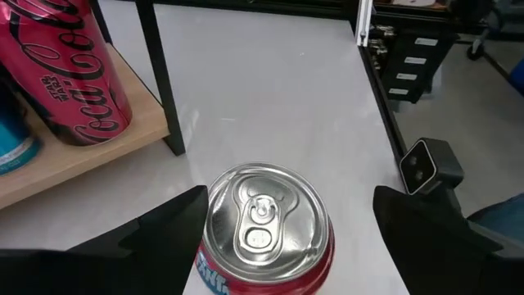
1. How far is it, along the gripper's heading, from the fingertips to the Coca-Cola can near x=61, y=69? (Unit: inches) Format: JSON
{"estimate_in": 3.3}
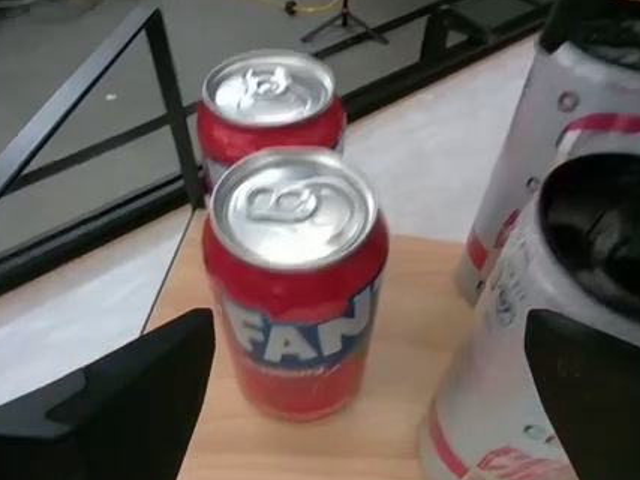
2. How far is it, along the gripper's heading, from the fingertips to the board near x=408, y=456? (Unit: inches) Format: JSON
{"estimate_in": 3.1}
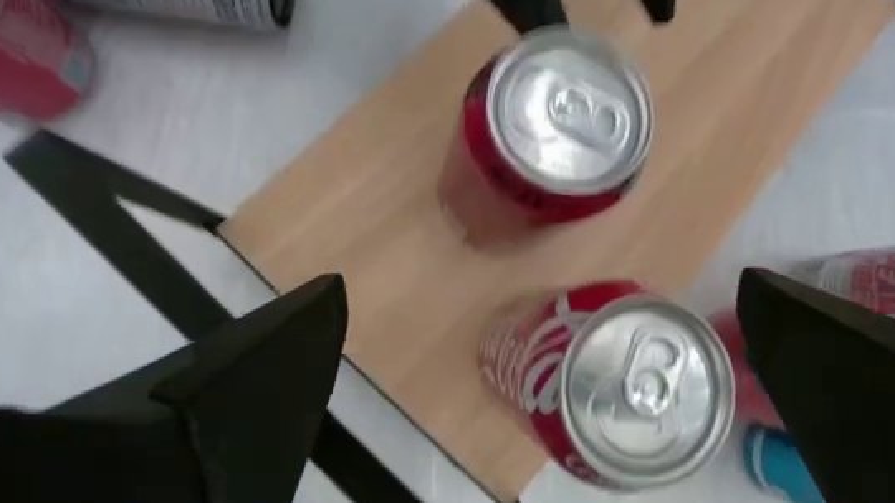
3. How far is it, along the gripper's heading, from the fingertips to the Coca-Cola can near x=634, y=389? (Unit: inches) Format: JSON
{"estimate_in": 1.3}
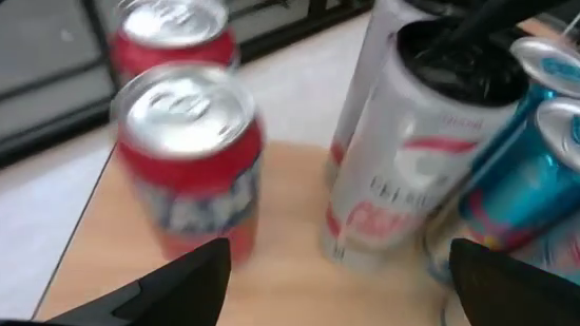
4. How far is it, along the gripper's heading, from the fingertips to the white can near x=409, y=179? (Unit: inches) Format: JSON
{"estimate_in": 2.2}
